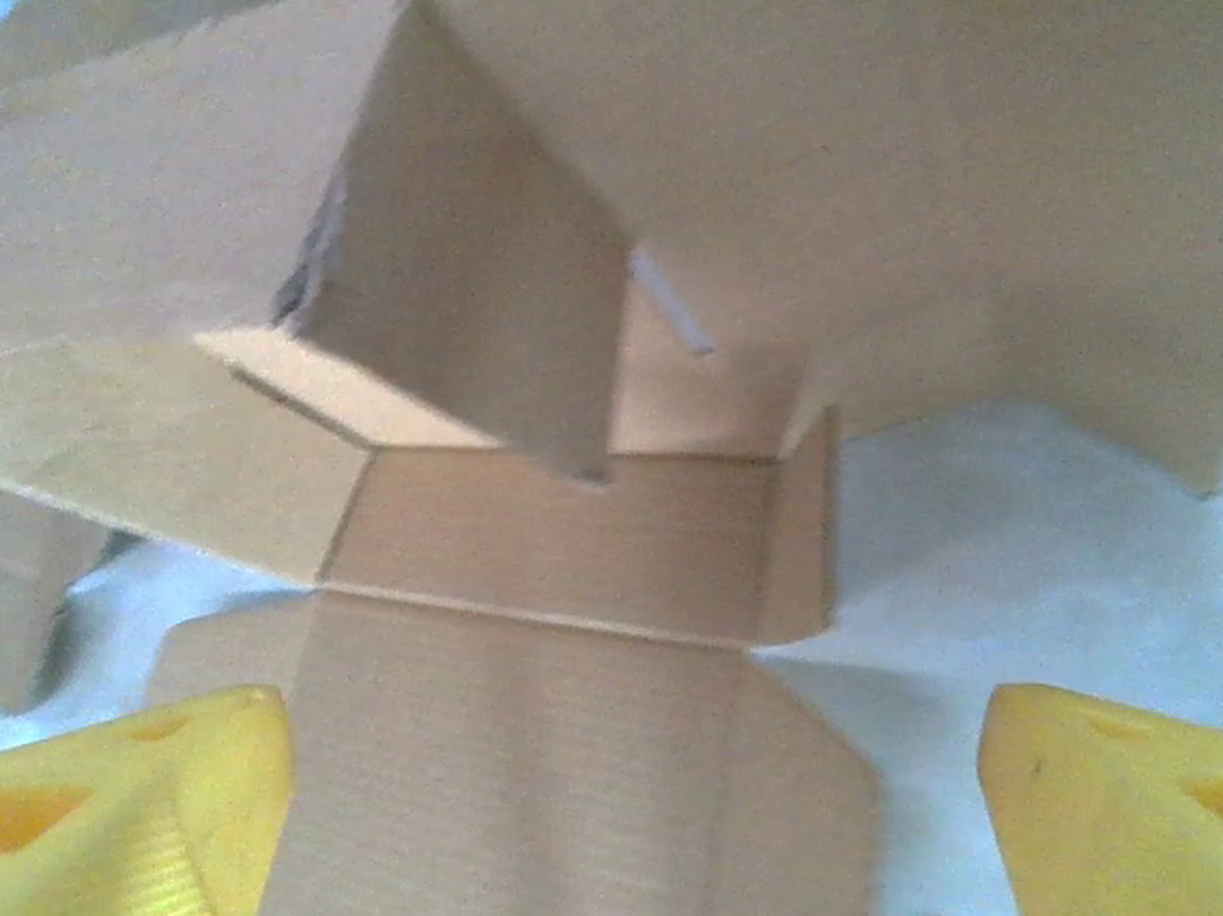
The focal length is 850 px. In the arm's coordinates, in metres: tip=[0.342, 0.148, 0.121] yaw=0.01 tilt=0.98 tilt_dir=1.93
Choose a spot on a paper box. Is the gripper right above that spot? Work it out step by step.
Paper box: pixel (538, 727)
Spot straight below the gripper: (867, 768)
Gap right in the picture ≈ -0.084 m
Gap up in the picture ≈ 0.012 m
Picture right, in the arm's axes = (cos(yaw), sin(yaw)) = (cos(0.01), sin(0.01)) = (1.000, 0.010)
Picture up, in the arm's axes = (-sin(yaw), cos(yaw)) = (-0.010, 1.000)
Move = gap right × picture right + gap up × picture up = -0.084 × (1.000, 0.010) + 0.012 × (-0.010, 1.000) = (-0.084, 0.011) m
Target = tip + move = (0.342, 0.148) + (-0.084, 0.011) = (0.258, 0.159) m
Distance to move = √((-0.084)² + 0.011²) = 0.085 m
Lined up (within 0.02 m)? 0.085 ≥ 0.02, so no
